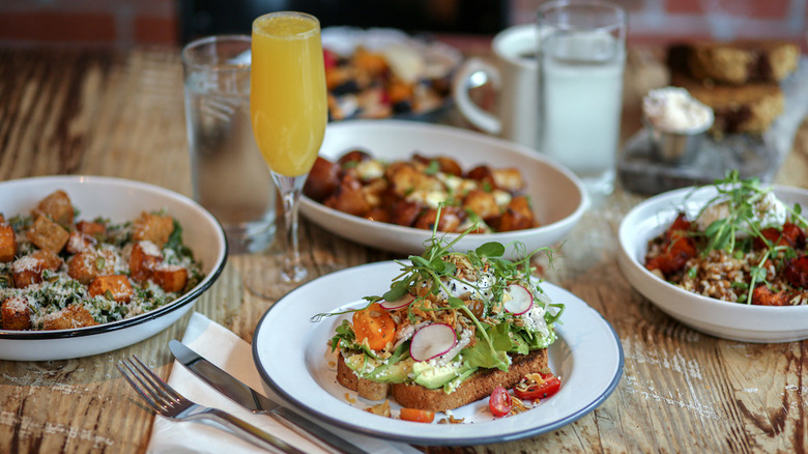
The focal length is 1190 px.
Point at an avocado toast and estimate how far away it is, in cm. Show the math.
Pixel: (449, 330)
Edge pixels: (339, 367), (546, 296)
Span in pixels = √((546 - 339)² + (367 - 296)²) = 219 px
Real span ≈ 14.0 cm
Depth = focal length · real span / span in pixels = 1190 · 14.0 / 219 = 76.1 cm
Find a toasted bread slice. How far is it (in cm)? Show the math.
Pixel: (442, 398)
Edge pixels: (341, 384), (546, 369)
Span in pixels = √((546 - 341)² + (384 - 369)²) = 206 px
Real span ≈ 13.1 cm
Depth = focal length · real span / span in pixels = 1190 · 13.1 / 206 = 75.7 cm
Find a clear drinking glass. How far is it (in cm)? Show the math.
Pixel: (287, 115)
Edge pixels: (287, 11), (287, 281)
Span in pixels = 281 - 11 = 270 px
Real span ≈ 19.3 cm
Depth = focal length · real span / span in pixels = 1190 · 19.3 / 270 = 85.1 cm
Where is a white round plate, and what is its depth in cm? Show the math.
Pixel: (327, 401)
Edge pixels: (253, 348), (616, 382)
Span in pixels = √((616 - 253)² + (382 - 348)²) = 365 px
Real span ≈ 23.8 cm
Depth = focal length · real span / span in pixels = 1190 · 23.8 / 365 = 77.6 cm
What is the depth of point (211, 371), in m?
0.781
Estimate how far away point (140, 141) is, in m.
1.175
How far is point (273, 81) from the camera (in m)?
0.842
